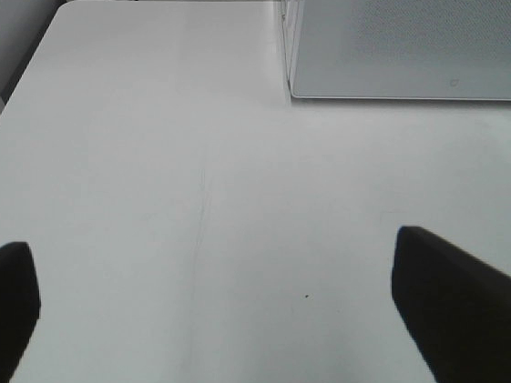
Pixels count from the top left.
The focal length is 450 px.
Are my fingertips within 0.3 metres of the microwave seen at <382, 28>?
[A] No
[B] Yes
[A]
